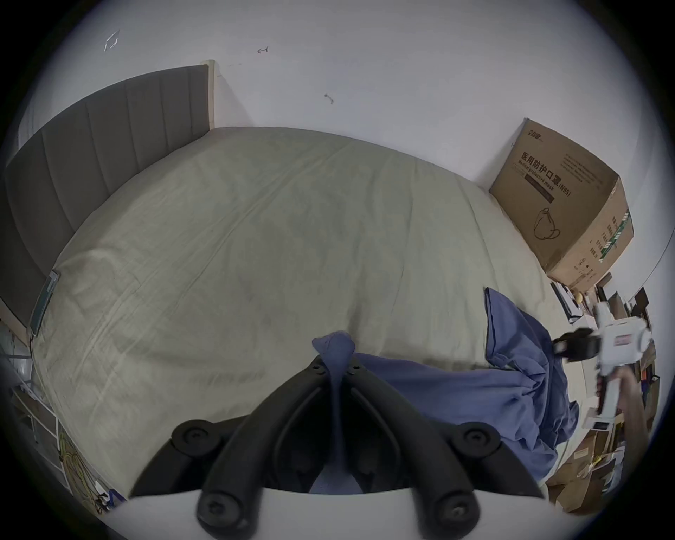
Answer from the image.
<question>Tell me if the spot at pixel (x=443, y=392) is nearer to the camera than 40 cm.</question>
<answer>Yes</answer>
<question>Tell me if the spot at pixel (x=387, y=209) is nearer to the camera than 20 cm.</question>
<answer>No</answer>
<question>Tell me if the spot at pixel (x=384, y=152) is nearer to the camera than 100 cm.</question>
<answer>Yes</answer>
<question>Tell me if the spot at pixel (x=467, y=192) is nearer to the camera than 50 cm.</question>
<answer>No</answer>
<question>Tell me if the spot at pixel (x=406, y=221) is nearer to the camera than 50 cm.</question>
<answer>Yes</answer>
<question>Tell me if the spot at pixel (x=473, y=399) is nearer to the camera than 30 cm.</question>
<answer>Yes</answer>
